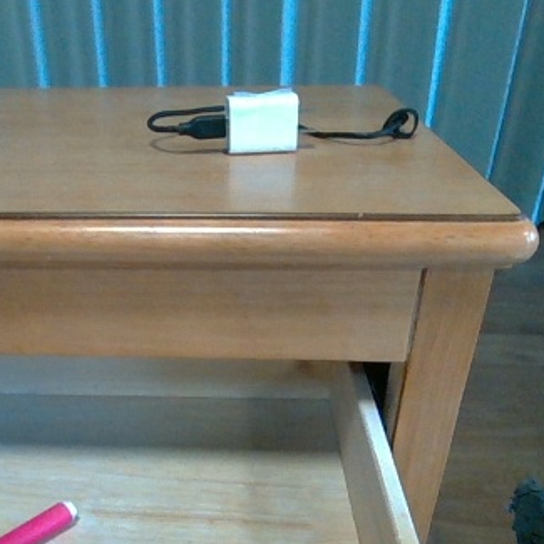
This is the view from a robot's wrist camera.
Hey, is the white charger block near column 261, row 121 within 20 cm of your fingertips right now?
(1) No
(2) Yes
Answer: (1)
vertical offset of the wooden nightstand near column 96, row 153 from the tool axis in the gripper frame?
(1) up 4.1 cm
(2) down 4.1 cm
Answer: (2)
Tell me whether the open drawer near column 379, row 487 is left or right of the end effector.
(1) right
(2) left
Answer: (1)
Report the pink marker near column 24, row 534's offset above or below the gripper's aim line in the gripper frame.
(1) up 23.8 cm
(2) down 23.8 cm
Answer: (2)
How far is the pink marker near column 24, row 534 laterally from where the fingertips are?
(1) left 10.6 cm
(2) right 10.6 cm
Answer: (1)
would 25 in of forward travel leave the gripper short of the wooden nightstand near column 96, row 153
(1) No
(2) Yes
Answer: (1)
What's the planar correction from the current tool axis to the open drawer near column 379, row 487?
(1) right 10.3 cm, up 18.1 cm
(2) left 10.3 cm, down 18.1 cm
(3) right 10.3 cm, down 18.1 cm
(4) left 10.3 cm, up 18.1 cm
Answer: (3)
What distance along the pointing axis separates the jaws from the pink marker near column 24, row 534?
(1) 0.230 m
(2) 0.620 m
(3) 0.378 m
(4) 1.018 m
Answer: (1)
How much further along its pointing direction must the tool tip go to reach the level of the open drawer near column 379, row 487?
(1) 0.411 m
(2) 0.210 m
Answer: (2)
